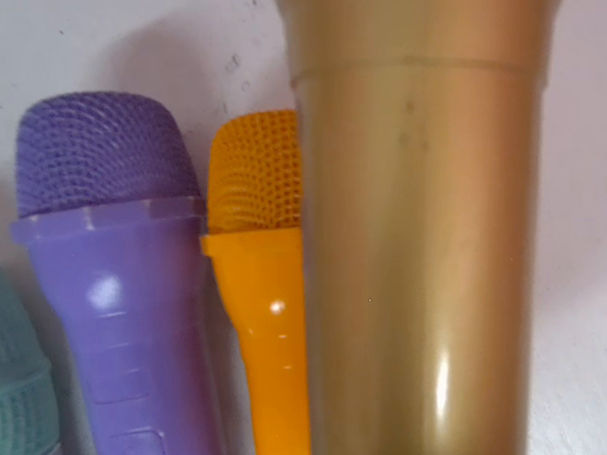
(1) Has the spot at pixel (594, 147) got more than 90 mm of space between it and the camera? True or false?
Solution: True.
(2) Estimate how far from the lens the spot at pixel (84, 328) is. (Unit: mm) Roughly is fine. Reply in plain English.
Solution: That's 141 mm.
(3) Which is the more faraway one, the spot at pixel (256, 202) or the spot at pixel (17, 351)? Reply in plain English.
Solution: Probably the spot at pixel (17, 351).
(4) depth from camera for the spot at pixel (115, 210)
(Unit: mm) Roughly is fine. Reply in plain English.
Solution: I'd estimate 133 mm.
